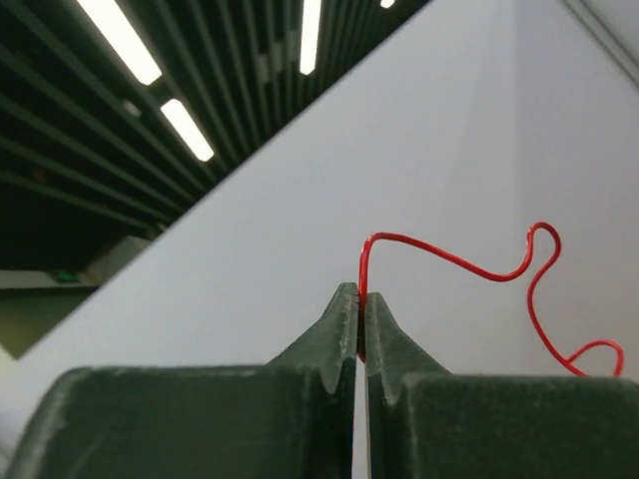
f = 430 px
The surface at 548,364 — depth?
The camera is separated from the surface at 548,364 by 28.3 inches.

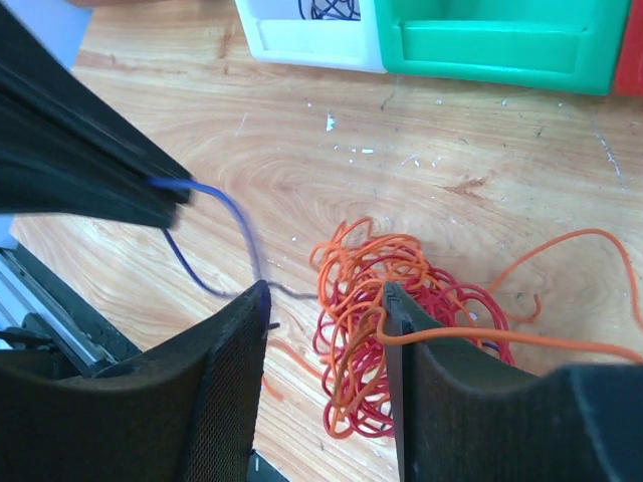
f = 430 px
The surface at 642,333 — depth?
The camera is separated from the surface at 642,333 by 7.0 inches.

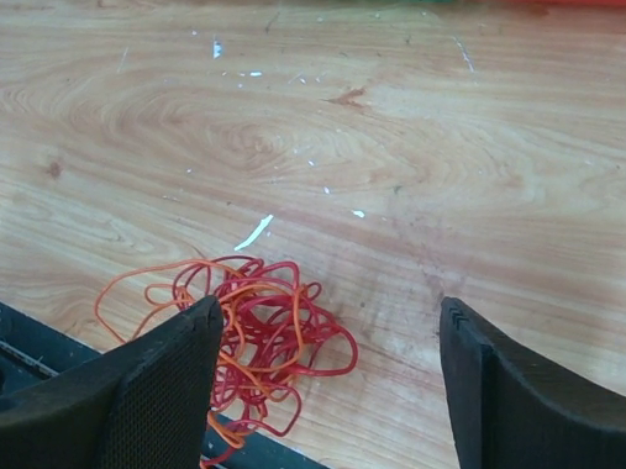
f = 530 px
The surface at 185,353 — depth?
The camera is separated from the surface at 185,353 by 4.6 inches.

